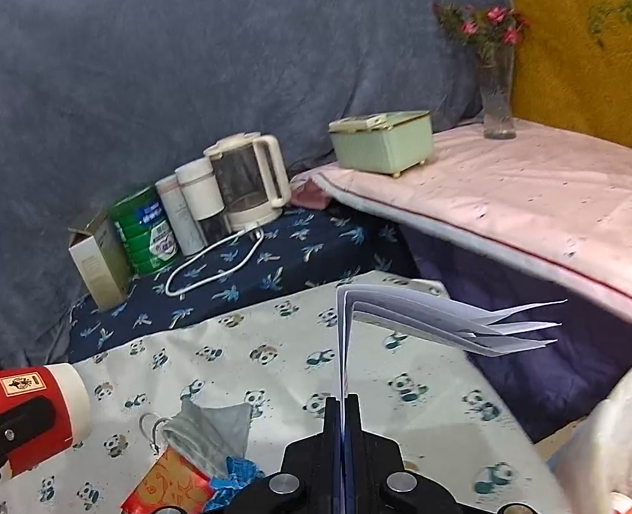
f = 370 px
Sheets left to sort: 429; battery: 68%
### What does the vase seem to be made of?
It looks like clear glass.

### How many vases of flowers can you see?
Just one.

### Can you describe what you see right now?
I see my gripper holding some thin white sheets over a panda-print tablecloth, with a blender jug, a green can and other containers behind it, and a pale green box and a vase of flowers on a pink cover to the right.

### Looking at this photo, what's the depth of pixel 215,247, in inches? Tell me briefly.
About 33.4 inches from the camera.

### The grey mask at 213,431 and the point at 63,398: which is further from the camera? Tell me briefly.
Looks like the grey mask.

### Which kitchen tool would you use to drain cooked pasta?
A colander.

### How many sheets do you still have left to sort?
429 sheets.

